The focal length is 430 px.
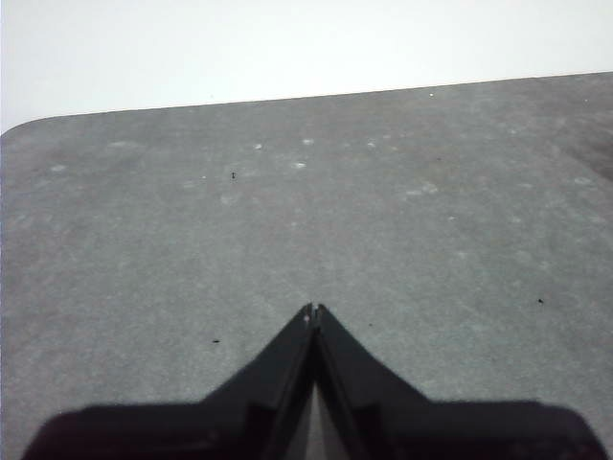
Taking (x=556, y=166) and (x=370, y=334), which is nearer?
(x=370, y=334)

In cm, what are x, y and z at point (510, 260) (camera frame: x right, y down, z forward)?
(15.0, 2.2, 33.3)

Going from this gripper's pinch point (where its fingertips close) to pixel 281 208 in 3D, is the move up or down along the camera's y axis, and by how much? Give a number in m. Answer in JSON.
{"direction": "up", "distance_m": 0.048}

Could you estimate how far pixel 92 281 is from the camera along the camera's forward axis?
1.093 feet

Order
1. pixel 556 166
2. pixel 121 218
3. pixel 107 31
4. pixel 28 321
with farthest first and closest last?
pixel 107 31
pixel 556 166
pixel 121 218
pixel 28 321

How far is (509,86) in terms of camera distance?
2.293ft

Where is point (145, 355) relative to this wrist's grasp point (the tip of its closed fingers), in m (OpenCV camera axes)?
(-0.104, 0.050, 0.138)

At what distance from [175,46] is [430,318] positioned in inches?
21.72

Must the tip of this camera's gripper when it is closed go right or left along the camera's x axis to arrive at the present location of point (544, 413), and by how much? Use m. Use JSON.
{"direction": "right", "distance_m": 0.030}

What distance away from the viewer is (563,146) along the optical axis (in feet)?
1.656

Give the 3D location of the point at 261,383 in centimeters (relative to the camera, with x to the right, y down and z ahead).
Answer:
(-1.0, 3.0, 8.5)

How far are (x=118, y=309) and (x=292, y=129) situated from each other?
35.7 centimetres

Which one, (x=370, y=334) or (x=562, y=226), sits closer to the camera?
(x=370, y=334)

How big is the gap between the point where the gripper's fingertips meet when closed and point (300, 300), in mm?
174

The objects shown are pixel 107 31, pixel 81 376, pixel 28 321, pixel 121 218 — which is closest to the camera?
pixel 81 376

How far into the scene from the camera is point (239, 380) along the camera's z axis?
8.7cm

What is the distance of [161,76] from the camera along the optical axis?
654 mm

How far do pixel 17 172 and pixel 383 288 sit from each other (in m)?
0.452

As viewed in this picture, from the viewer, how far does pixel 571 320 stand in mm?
279

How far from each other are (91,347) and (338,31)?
55.5cm

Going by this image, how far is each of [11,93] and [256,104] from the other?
1.171ft

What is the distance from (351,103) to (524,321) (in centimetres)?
47.4

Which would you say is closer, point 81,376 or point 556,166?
point 81,376

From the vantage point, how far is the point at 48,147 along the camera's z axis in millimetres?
570

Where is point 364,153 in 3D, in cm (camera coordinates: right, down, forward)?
(6.0, -9.1, 51.4)

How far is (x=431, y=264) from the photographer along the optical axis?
33.3cm

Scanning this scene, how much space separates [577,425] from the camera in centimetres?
5.4
